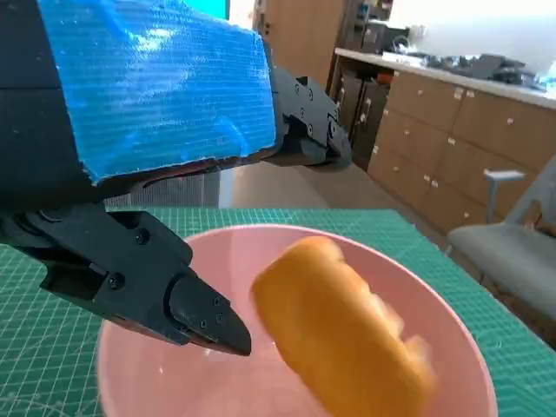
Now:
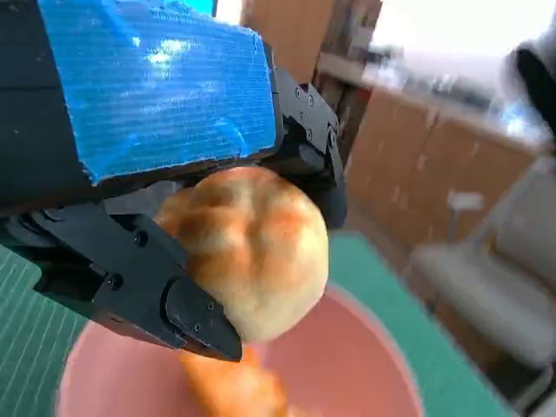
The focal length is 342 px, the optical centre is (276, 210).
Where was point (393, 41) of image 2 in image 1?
[412, 19]
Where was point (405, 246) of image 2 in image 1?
[441, 229]
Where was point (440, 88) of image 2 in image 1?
[467, 61]
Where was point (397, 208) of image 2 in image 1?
[429, 190]
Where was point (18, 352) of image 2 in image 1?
[65, 326]
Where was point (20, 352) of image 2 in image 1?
[66, 326]
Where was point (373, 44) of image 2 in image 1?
[391, 25]
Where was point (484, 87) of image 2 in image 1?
[515, 56]
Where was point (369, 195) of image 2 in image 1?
[399, 180]
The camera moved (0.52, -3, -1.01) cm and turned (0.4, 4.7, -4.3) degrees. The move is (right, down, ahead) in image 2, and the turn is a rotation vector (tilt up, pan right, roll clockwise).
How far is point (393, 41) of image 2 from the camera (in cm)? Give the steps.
In image 1: (412, 19)
Lens distortion: small
Corrected for the turn = (412, 19) rotated by (-0.4, -4.7, 4.3) degrees = (393, 37)
Parallax in y = 37 - 41 = -4 px, too small to triangulate
Depth by eye ≈ 279.6 cm
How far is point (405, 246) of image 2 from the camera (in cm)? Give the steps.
In image 1: (441, 229)
Lens distortion: small
Corrected for the turn = (441, 229) rotated by (-0.4, -4.7, 4.3) degrees = (406, 242)
Parallax in y = 242 - 246 = -4 px, too small to triangulate
Depth by eye ≈ 202.9 cm
